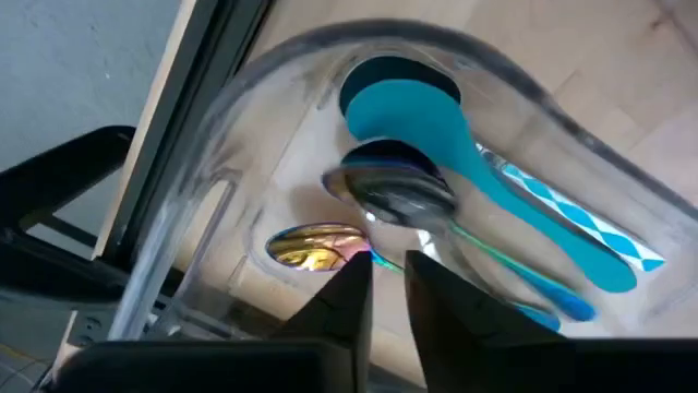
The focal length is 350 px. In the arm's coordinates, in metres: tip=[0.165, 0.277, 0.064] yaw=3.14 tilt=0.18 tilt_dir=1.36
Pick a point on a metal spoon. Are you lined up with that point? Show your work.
Metal spoon: pixel (398, 197)
Where the gripper would land: (380, 197)
Offset right in the image ~ 0.008 m
Offset up in the image ~ 0.000 m
Image right, in the arm's axes = (cos(yaw), sin(yaw)) = (cos(3.14), sin(3.14)) = (-1.000, 0.002)
Image up, in the arm's axes = (-sin(yaw), cos(yaw)) = (-0.002, -1.000)
Move = offset right * image right + offset up * image up = 0.008 * (-1.000, 0.002) + 0.000 * (-0.002, -1.000) = (-0.008, 0.000) m
New position = tip + move = (0.165, 0.277) + (-0.008, 0.000) = (0.157, 0.277) m
Length of the move = sqrt((-0.008)**2 + 0.000**2) = 0.008 m
Lined up (within 0.02 m)? 0.008 < 0.02, so yes
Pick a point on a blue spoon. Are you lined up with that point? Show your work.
Blue spoon: pixel (437, 120)
Where the gripper would land: (380, 197)
Offset right in the image ~ 0.023 m
Offset up in the image ~ 0.029 m
Image right, in the arm's axes = (cos(yaw), sin(yaw)) = (cos(3.14), sin(3.14)) = (-1.000, 0.002)
Image up, in the arm's axes = (-sin(yaw), cos(yaw)) = (-0.002, -1.000)
Move = offset right * image right + offset up * image up = 0.023 * (-1.000, 0.002) + 0.029 * (-0.002, -1.000) = (-0.023, -0.029) m
New position = tip + move = (0.165, 0.277) + (-0.023, -0.029) = (0.142, 0.248) m
Length of the move = sqrt((-0.023)**2 + (-0.029)**2) = 0.037 m
Lined up (within 0.02 m)? 0.037 >= 0.02, so no
